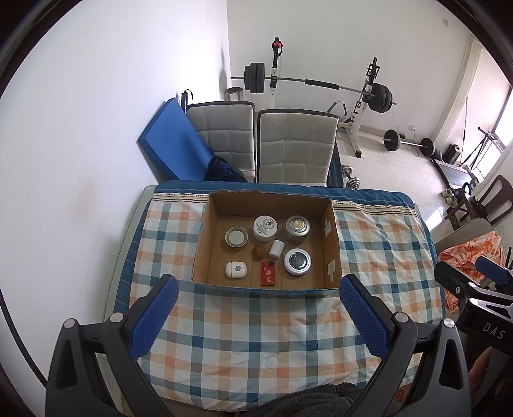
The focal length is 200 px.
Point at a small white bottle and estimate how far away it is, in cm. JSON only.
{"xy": [276, 249], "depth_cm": 53.4}
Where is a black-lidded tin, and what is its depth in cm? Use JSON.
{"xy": [297, 261], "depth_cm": 50.6}
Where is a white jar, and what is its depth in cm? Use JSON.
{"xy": [264, 227], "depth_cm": 55.1}
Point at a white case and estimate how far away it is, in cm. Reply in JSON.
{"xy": [236, 268], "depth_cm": 49.9}
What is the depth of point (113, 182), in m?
0.523
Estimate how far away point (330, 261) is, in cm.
48.2
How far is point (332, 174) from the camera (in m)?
1.593
